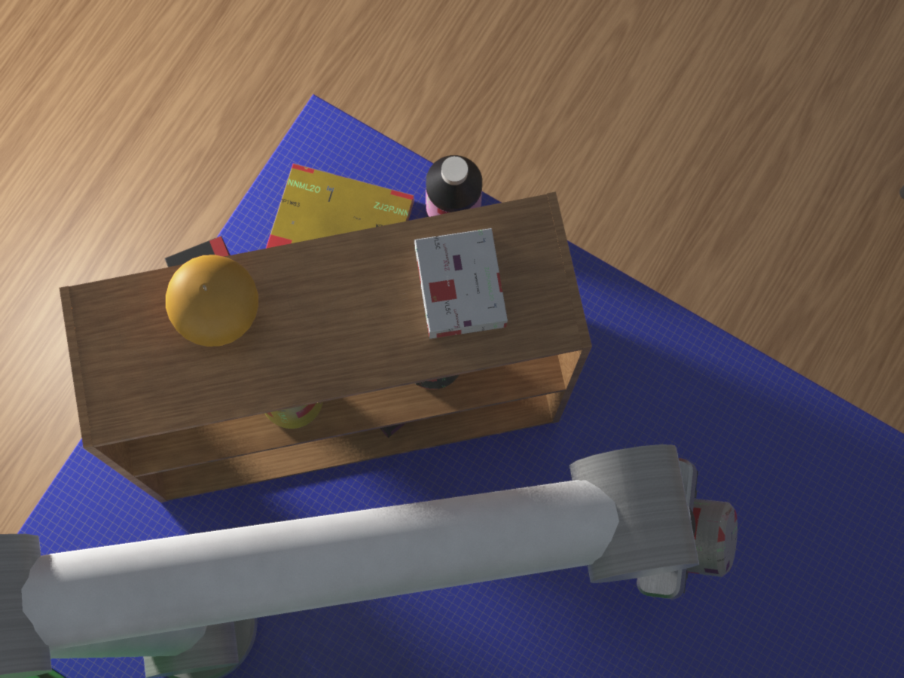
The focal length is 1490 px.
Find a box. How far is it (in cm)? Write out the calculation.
Pixel: (460, 283)
Edges: (453, 234), (468, 332)
Apparent size = √((468 − 453)² + (332 − 234)²) = 99 px
True size ≈ 9.4 cm
Distance from the camera = focal length × true size / apparent size = 1490 × 9.4 / 99 = 141.5 cm
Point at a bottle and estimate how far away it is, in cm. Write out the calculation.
Pixel: (453, 185)
Edges: (425, 188), (481, 178)
Apparent size = √((481 − 425)² + (188 − 178)²) = 57 px
True size ≈ 6.6 cm
Distance from the camera = focal length × true size / apparent size = 1490 × 6.6 / 57 = 172.5 cm
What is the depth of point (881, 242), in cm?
262.0
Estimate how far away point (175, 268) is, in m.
1.414
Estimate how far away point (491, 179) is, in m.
2.641
